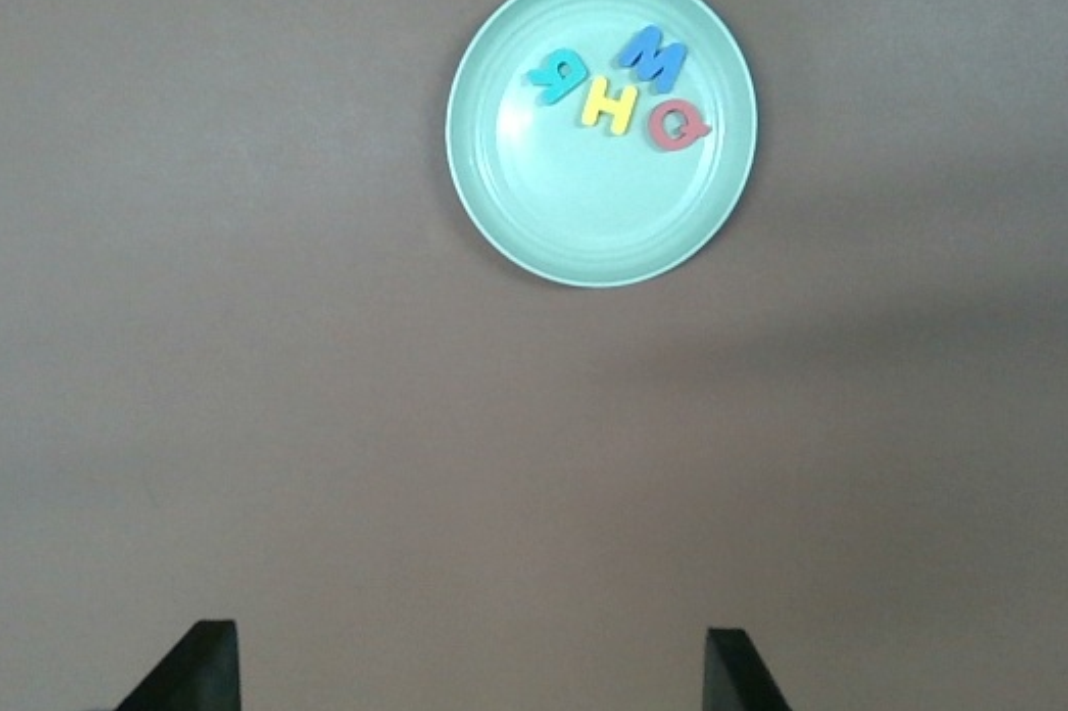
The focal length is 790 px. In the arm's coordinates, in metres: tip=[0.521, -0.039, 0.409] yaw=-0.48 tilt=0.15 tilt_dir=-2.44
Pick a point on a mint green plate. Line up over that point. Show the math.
Mint green plate: at (595, 207)
Where the gripper would land: (542, 322)
Error right in the picture ~ 0.038 m
Error up in the picture ~ 0.081 m
Picture right, in the arm's axes = (cos(yaw), sin(yaw)) = (cos(-0.48), sin(-0.48)) = (0.887, -0.462)
Picture up, in the arm's axes = (-sin(yaw), cos(yaw)) = (0.462, 0.887)
Move = error right * picture right + error up * picture up = 0.038 * (0.887, -0.462) + 0.081 * (0.462, 0.887) = (0.071, 0.054) m
Target = tip + move = (0.521, -0.039) + (0.071, 0.054) = (0.592, 0.015) m
Length of the move = sqrt(0.071**2 + 0.054**2) = 0.089 m
Lined up before the move (within 0.02 m)? 0.089 >= 0.02, so no
